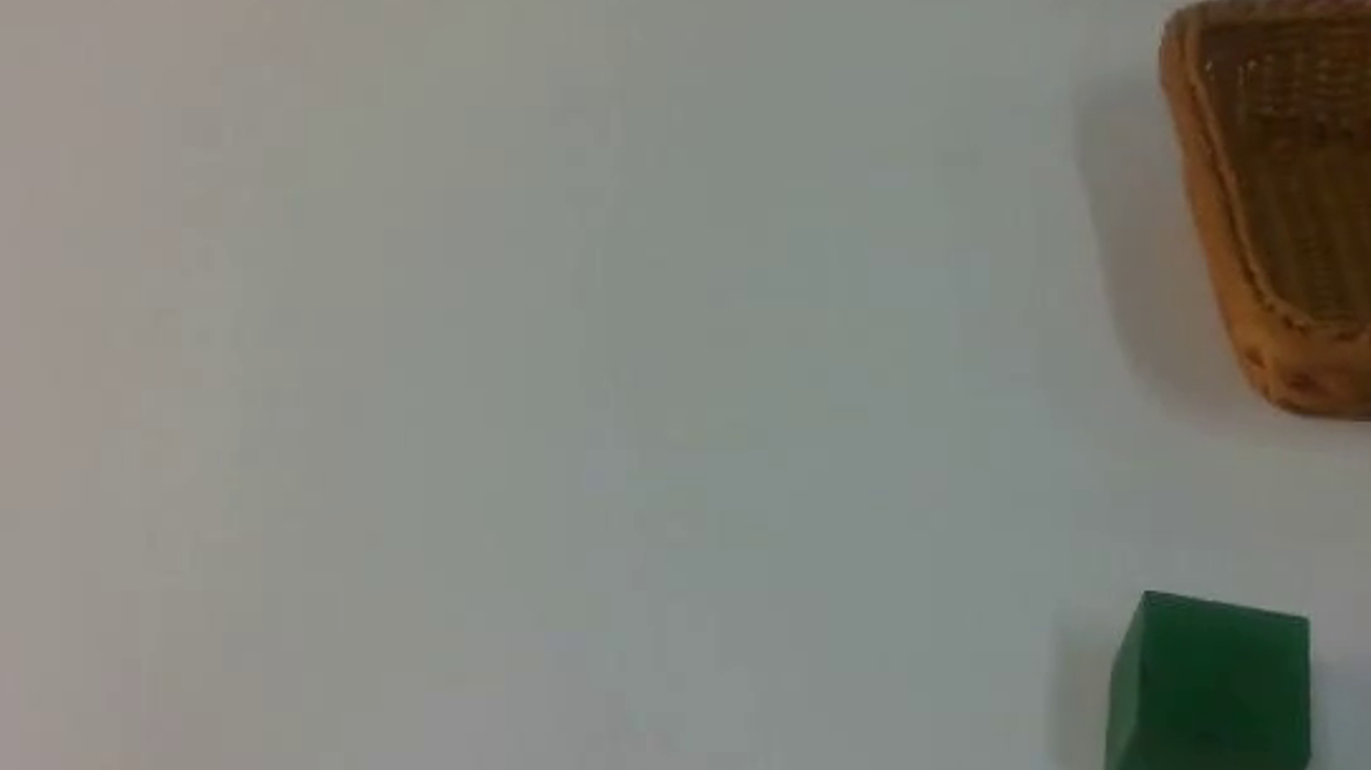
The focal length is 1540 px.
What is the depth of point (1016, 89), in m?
0.684
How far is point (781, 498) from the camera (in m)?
0.543
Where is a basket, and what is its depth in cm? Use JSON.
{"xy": [1293, 344], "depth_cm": 51.5}
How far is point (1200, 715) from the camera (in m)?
0.446
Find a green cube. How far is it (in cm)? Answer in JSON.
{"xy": [1208, 705], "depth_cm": 44.8}
